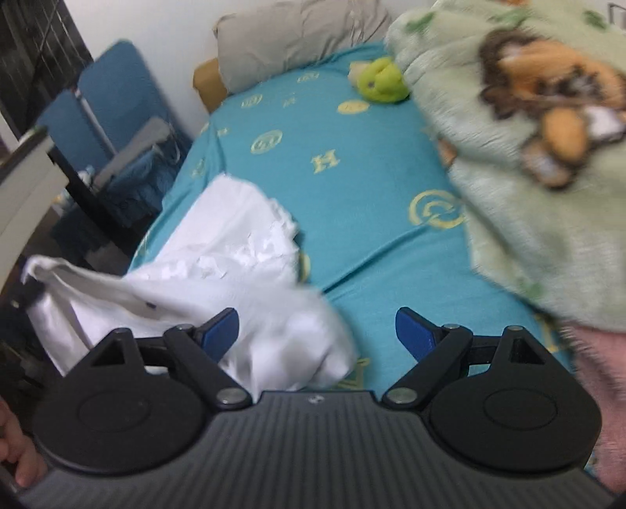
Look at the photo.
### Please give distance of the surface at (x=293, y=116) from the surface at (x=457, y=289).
Approximately 54.8 centimeters

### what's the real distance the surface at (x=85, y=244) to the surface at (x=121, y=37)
Approximately 97.3 centimeters

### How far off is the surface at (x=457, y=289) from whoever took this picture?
Approximately 24.7 centimeters

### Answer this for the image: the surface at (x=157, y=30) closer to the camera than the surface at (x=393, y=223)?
No

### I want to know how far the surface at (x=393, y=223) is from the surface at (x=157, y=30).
Approximately 131.1 centimeters

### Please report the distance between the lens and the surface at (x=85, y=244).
Approximately 102.3 centimeters

